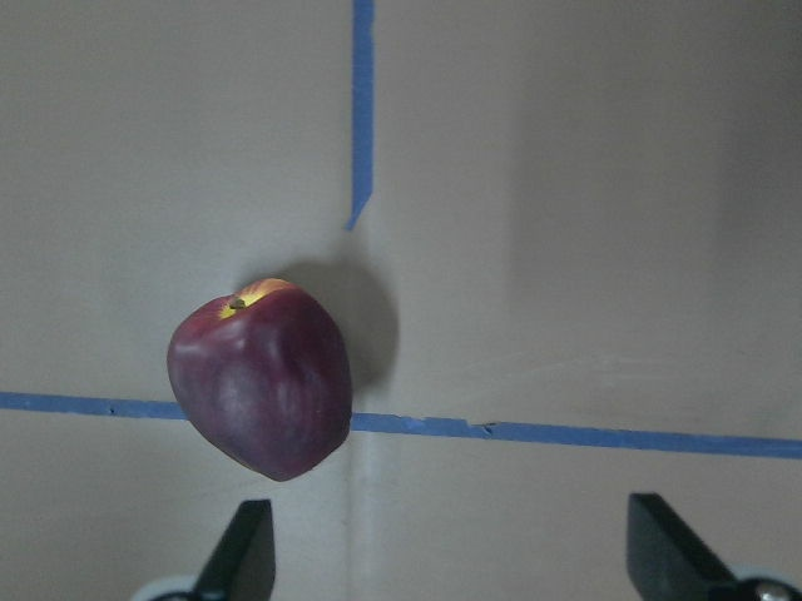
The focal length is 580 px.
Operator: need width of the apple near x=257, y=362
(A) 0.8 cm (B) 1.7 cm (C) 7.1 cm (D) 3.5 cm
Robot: (C)
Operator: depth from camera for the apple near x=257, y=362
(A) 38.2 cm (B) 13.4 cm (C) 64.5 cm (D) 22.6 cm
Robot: (D)
